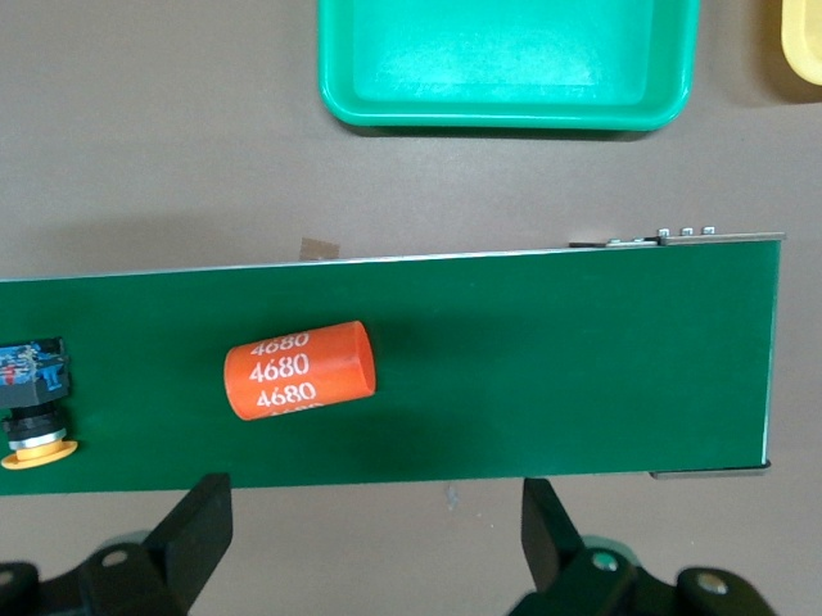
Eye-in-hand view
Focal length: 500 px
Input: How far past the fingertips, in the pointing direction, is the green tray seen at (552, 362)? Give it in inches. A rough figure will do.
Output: 6 in
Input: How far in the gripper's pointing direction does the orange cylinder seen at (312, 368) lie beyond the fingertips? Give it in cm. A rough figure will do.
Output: 11 cm
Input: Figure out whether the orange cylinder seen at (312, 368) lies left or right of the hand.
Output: left
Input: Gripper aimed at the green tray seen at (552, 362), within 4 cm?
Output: no
